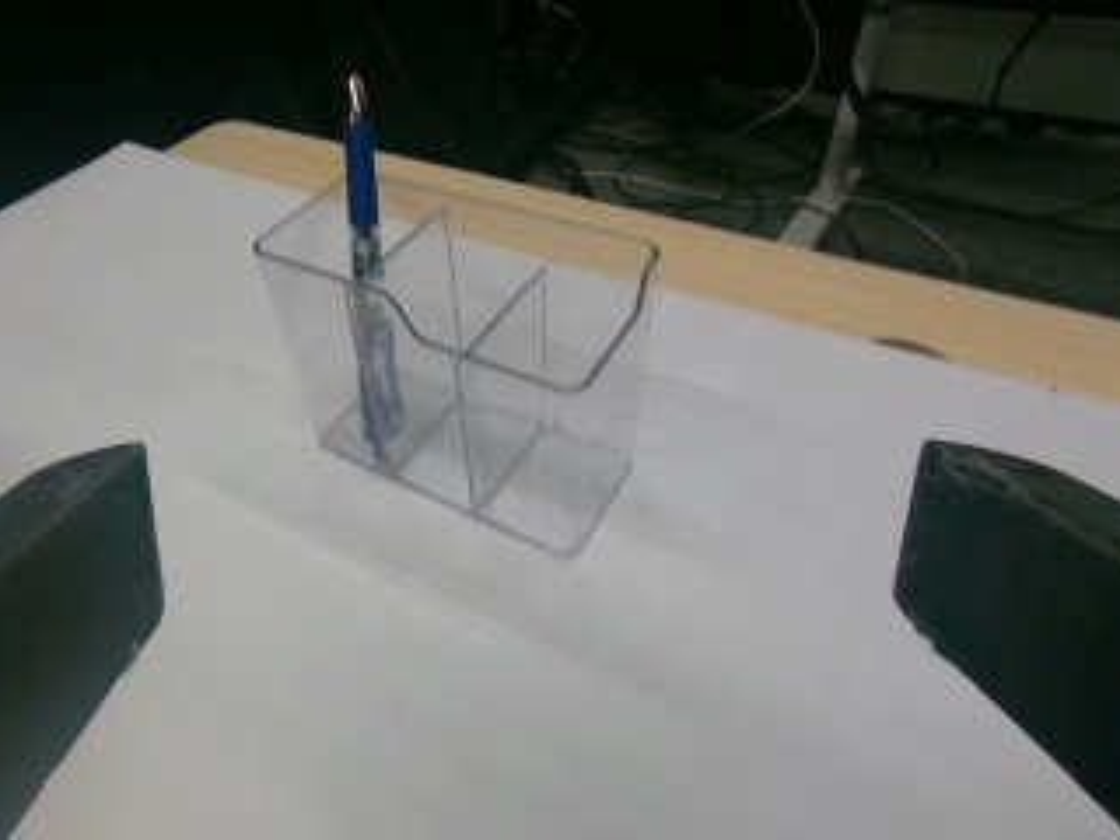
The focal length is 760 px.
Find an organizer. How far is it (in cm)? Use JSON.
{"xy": [467, 358], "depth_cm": 23.4}
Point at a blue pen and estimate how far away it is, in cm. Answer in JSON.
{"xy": [379, 397], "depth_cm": 28.0}
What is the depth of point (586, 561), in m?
0.28
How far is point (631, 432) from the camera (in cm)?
28.6
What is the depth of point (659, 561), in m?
0.28
